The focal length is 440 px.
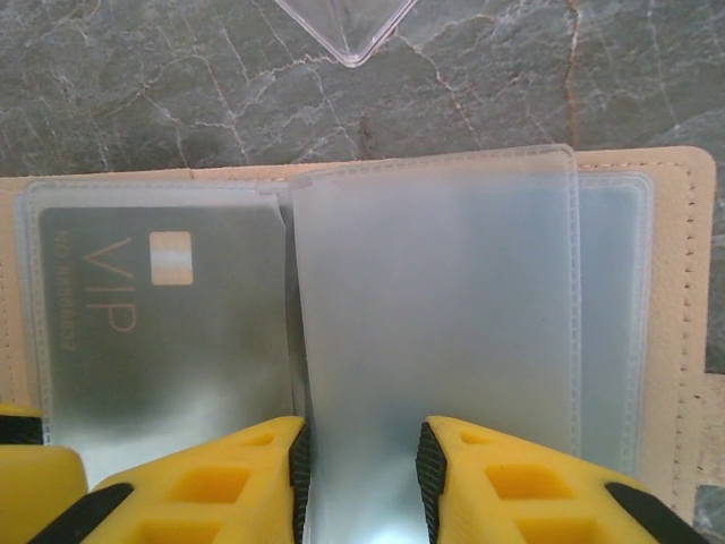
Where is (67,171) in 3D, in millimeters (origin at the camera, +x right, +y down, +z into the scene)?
(-75, -24, 110)

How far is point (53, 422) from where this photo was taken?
0.355ft

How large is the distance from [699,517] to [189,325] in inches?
4.33

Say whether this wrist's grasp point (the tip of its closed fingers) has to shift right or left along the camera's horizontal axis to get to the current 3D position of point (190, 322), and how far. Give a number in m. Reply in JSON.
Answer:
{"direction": "left", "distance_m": 0.039}

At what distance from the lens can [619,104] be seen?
0.268 ft

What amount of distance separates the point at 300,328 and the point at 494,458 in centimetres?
4.5

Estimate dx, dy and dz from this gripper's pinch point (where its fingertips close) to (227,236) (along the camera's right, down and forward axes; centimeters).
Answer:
(-3.0, -4.2, 0.1)

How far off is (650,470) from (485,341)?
4.2cm

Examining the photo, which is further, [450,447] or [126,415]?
[126,415]

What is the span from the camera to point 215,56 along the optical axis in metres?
0.098

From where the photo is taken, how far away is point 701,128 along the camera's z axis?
7.9 cm

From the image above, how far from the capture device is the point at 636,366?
0.265 feet

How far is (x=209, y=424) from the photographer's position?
0.323 feet

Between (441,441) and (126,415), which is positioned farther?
(126,415)

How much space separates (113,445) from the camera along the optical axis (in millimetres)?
104

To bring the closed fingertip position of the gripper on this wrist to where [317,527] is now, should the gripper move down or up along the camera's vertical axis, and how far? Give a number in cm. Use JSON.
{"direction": "down", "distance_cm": 2.2}

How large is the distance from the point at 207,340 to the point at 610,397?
81 millimetres

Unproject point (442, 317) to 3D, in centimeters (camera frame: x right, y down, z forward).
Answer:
(1.4, 0.9, 8.5)

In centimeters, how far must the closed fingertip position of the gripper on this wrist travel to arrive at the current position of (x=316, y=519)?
2.3

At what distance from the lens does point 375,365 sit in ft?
0.290

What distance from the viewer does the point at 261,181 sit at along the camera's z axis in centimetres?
9.4

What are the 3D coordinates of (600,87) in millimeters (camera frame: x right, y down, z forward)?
(44, -34, 82)

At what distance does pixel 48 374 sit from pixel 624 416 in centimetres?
13.1
